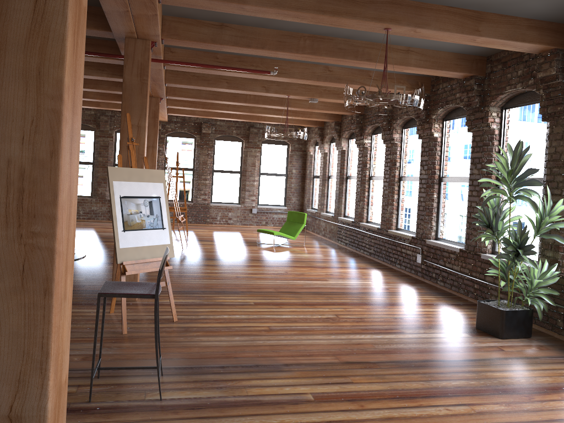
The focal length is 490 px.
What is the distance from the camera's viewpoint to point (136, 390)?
3.41 meters

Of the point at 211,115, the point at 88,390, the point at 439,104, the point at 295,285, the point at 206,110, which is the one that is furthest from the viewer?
the point at 211,115

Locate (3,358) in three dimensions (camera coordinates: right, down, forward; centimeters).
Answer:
(-82, 50, 144)

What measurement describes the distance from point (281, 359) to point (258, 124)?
11725mm

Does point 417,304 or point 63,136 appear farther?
point 417,304

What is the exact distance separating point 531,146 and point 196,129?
10585 millimetres

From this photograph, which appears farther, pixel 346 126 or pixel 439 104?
pixel 346 126

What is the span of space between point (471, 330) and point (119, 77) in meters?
6.75

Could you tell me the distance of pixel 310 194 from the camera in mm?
15269

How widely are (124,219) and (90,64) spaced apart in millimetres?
4627

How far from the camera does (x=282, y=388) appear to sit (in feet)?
11.8

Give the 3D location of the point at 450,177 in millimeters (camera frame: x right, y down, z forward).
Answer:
(2702, -191, 7834)

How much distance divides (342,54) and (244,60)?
1.81 meters

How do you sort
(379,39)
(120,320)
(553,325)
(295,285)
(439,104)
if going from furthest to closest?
(439,104) → (295,285) → (379,39) → (553,325) → (120,320)

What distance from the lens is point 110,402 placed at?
10.5 feet

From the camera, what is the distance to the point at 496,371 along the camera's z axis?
165 inches

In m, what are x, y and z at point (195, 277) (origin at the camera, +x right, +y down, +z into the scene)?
(-1.29, 1.33, 7.33)

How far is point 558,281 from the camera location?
5.32 m

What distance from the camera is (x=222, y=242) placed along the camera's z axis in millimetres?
11395

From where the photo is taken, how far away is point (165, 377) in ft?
12.0

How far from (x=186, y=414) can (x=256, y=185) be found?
40.9ft

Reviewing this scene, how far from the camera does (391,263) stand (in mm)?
9311

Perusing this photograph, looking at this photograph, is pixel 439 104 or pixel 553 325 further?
pixel 439 104
